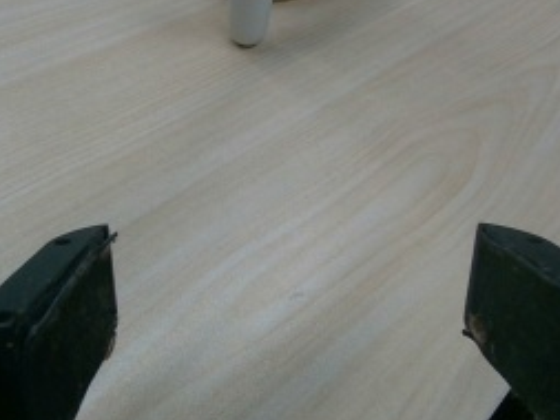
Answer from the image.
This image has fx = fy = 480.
Please tell me whether pixel [147, 228] or pixel [335, 96] is farther from the camera.
pixel [335, 96]
I want the depth gap: how far behind pixel [266, 160] is pixel [483, 116] in cm? Digits only.
3.7
What's the as-the-crow-flies distance from pixel [147, 228] to pixel [375, 231] in cm? Digits only.
7.4
